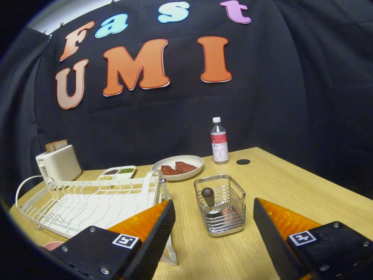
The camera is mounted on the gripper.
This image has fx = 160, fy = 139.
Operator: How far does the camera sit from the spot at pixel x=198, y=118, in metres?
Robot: 0.718 m
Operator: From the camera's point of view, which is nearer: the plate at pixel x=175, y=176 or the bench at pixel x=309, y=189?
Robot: The bench
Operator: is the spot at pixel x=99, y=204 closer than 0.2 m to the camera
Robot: No
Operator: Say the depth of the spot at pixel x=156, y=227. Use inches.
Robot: 3.8 in
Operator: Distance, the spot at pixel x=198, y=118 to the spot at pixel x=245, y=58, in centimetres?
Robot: 43.1 cm
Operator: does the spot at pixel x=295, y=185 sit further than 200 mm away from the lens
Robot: Yes
